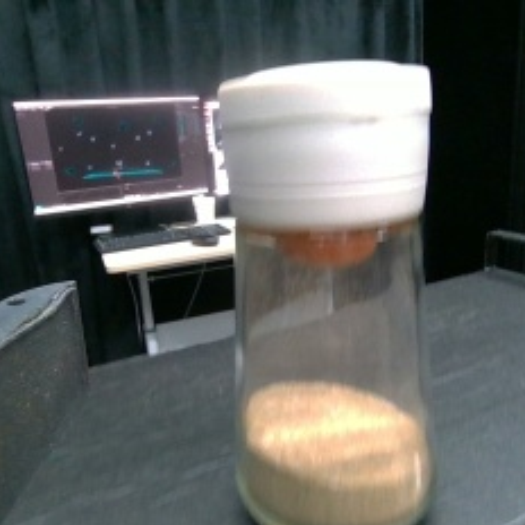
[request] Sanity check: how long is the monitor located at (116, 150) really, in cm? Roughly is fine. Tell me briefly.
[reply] A ruler laid along the monitor located at (116, 150) would read about 62 centimetres.
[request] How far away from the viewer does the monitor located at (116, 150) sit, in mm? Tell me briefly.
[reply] From the viewpoint of this photo, the monitor located at (116, 150) is 1710 millimetres away.
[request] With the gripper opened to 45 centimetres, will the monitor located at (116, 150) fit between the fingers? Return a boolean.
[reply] true
